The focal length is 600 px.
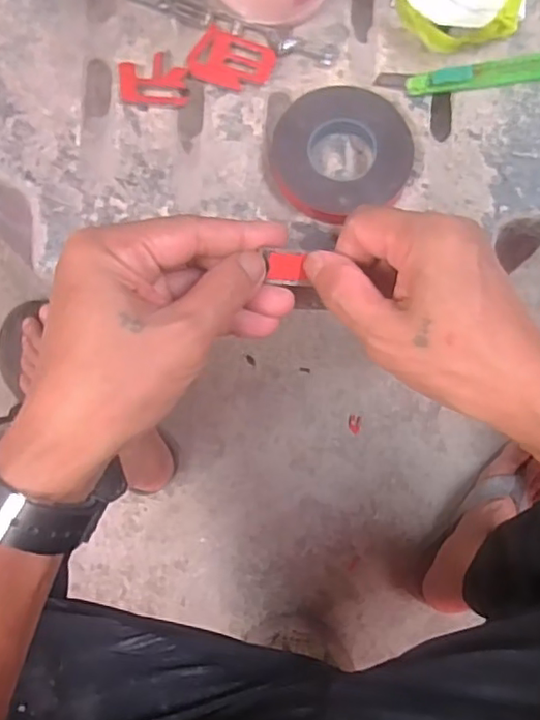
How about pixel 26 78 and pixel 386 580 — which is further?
pixel 386 580

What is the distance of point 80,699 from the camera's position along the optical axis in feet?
1.205

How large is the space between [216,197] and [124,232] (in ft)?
0.381

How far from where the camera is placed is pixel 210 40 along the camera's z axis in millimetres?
389

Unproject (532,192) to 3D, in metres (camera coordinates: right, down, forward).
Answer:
(0.159, -0.100, 0.361)

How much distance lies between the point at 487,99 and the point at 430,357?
0.204 metres

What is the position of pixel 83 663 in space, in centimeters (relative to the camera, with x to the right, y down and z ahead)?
(-11.5, 19.0, 37.4)

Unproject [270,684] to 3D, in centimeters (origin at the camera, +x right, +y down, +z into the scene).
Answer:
(0.1, 23.1, 41.0)

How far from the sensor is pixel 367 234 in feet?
0.931

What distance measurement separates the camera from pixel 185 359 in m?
0.264

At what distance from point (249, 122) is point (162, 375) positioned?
198mm

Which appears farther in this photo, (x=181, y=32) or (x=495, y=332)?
(x=181, y=32)

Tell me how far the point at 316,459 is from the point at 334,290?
49.8 cm

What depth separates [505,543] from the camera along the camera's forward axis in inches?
20.89

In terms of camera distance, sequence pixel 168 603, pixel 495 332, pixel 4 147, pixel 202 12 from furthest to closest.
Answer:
pixel 168 603 > pixel 202 12 > pixel 4 147 > pixel 495 332

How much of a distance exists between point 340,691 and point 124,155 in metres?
0.365

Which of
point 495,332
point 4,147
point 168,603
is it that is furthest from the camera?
point 168,603

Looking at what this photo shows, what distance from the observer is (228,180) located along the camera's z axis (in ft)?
1.233

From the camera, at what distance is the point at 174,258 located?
28.0 centimetres

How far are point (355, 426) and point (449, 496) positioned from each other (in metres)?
0.154

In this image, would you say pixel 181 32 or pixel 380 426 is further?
pixel 380 426

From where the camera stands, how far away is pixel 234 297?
281mm

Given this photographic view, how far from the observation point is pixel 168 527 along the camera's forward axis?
2.435 feet
